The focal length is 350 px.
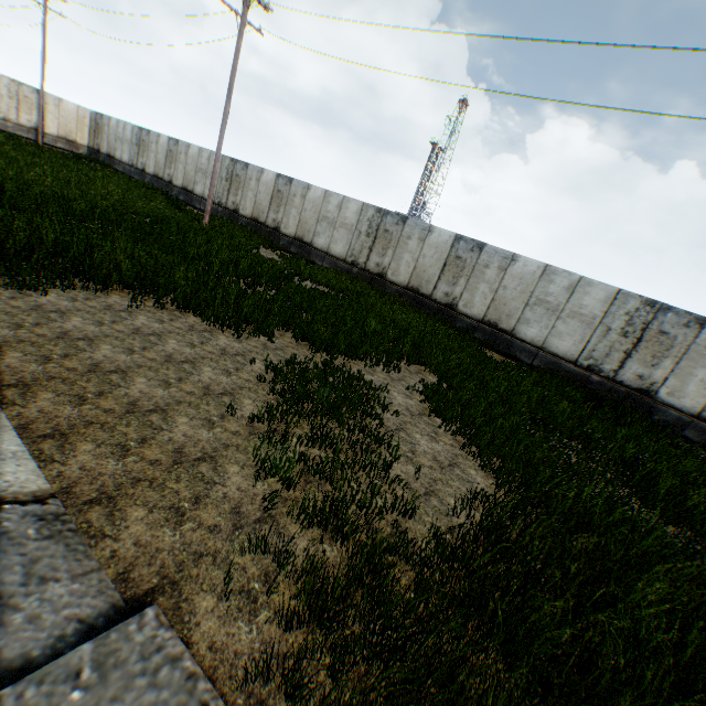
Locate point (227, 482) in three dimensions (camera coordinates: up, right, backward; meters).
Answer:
(-1.35, -1.31, -3.68)

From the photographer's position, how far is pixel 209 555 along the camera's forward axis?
2.93 meters

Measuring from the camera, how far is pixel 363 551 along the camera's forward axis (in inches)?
132

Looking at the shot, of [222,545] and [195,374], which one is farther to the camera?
[195,374]

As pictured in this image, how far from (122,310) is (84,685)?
5.99 metres

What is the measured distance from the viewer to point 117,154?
92.7 ft

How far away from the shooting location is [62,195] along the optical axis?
455 inches

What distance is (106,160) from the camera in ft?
95.8

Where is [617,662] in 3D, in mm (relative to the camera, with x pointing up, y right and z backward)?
(-2498, 2133, -2850)

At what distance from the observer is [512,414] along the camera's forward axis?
762 cm

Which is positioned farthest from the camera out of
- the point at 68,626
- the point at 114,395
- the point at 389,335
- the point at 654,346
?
the point at 654,346

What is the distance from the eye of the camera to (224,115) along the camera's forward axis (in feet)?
49.5

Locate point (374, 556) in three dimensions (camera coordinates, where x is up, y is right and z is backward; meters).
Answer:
(-1.84, 0.19, -3.18)

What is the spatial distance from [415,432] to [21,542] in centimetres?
490

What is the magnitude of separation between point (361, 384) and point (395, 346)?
7.84 ft

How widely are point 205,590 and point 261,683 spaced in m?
0.74

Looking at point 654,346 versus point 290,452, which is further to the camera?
point 654,346

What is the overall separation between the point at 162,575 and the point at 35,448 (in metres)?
1.81

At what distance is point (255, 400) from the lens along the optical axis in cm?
524

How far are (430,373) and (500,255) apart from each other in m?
7.60

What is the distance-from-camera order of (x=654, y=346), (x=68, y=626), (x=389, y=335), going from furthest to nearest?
(x=654, y=346), (x=389, y=335), (x=68, y=626)

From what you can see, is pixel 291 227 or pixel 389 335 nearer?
pixel 389 335

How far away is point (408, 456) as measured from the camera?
529 centimetres
